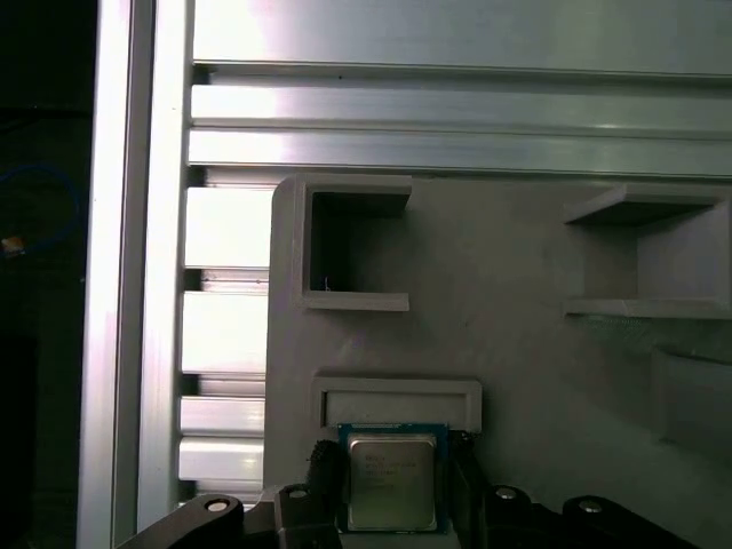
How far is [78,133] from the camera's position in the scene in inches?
41.05

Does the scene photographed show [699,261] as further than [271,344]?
No

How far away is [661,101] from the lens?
17.6cm

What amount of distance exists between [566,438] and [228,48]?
0.196 metres

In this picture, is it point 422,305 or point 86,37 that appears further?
point 86,37

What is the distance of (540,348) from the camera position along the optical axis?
166 millimetres

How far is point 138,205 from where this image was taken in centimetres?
17.6

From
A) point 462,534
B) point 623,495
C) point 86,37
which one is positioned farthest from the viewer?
point 86,37

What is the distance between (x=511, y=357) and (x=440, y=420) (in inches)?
1.39

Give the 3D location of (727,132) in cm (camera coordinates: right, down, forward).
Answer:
(14.2, -5.8, 17.5)

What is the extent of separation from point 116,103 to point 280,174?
0.069m

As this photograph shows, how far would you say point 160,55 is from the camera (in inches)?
6.91

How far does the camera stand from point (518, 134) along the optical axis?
17.5 centimetres

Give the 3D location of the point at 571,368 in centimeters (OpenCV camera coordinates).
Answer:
(7.6, 3.2, 16.6)

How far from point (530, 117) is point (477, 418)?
0.116 meters

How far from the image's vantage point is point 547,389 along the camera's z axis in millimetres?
165

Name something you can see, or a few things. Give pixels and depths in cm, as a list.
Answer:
- cpu (389, 485): 14.8 cm

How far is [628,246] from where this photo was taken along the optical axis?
0.166 meters
